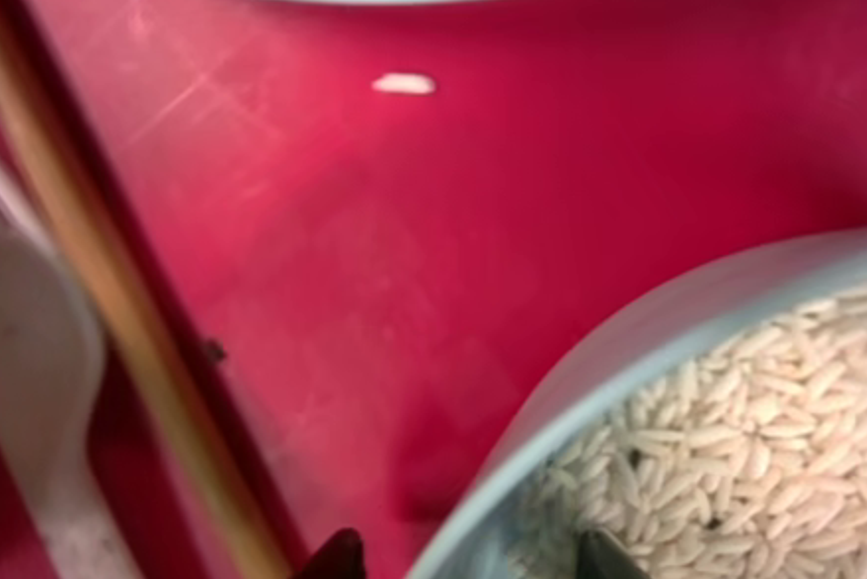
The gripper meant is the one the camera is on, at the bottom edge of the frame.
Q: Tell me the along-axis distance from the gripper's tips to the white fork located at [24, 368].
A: 0.016 metres
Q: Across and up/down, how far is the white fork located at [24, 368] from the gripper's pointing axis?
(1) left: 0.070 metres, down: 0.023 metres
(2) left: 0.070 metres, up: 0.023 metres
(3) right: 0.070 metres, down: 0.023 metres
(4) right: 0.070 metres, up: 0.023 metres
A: (2) left: 0.070 metres, up: 0.023 metres
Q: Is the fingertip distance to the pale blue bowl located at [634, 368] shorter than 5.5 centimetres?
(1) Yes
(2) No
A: (1) Yes
